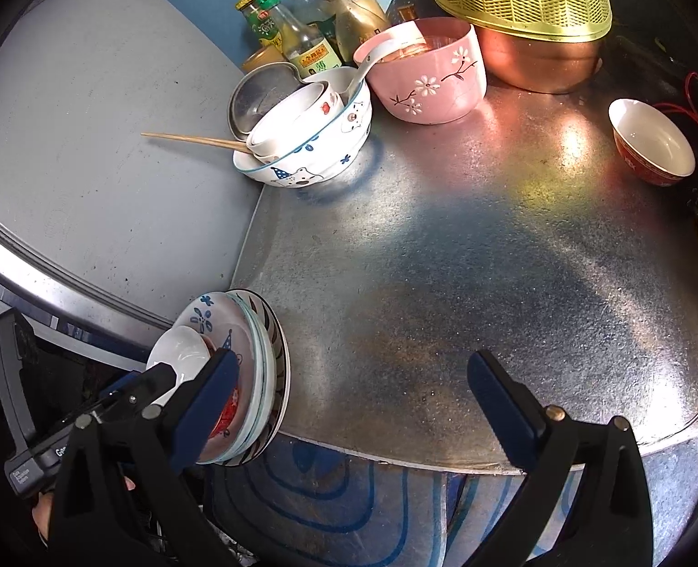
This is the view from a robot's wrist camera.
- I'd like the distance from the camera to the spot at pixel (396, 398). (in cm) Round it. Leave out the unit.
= 21
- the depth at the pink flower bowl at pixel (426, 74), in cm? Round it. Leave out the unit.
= 22
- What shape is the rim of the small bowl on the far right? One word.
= Round
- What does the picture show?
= A two-jawed gripper is over a worn metal surface with stacked dishes at its left and bowls, bottles and a yellow mesh basket around the far edge.
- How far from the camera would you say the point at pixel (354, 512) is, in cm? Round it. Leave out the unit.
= 18
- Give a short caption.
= Gripper above a dish-lined metal countertop
